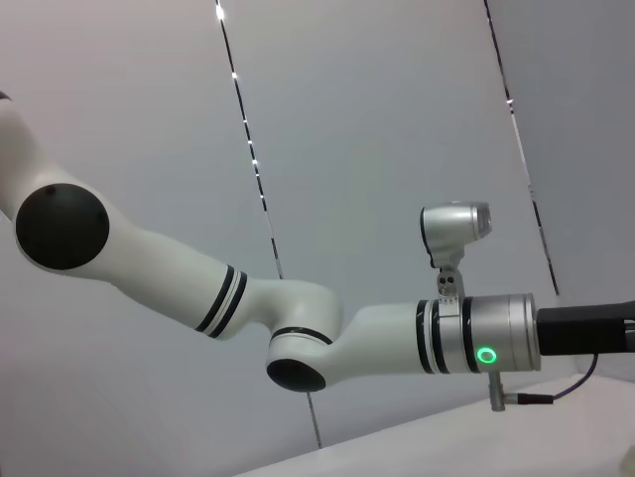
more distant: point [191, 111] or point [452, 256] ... point [191, 111]
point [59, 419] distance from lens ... 83 centimetres
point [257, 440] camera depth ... 87 centimetres
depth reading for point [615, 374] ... 84 centimetres
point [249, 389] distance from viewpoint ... 87 centimetres
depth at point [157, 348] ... 86 centimetres
